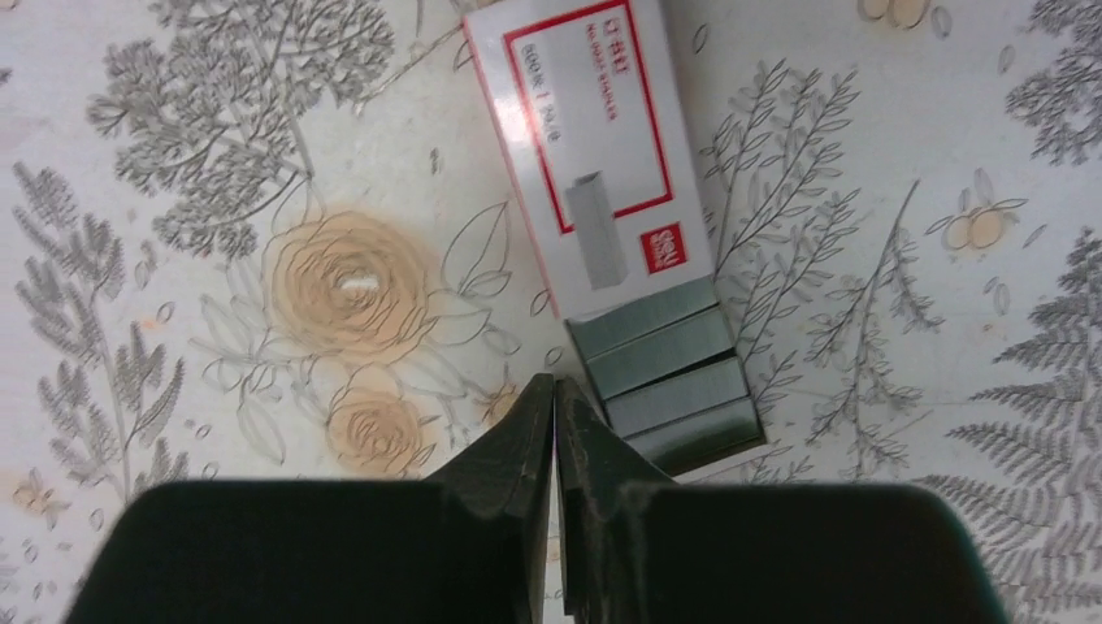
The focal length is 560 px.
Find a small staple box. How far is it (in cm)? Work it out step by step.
Pixel: (572, 55)
Edge pixels: (510, 169), (683, 118)
Apparent size = sqrt((683 - 510)^2 + (169 - 118)^2) = 180 px
Physical size: about 3.9 cm
Depth = focal length * physical size / apparent size = 560 * 3.9 / 180 = 12.1 cm
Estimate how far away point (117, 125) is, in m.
0.123
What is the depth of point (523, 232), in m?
0.138
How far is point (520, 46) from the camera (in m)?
0.112
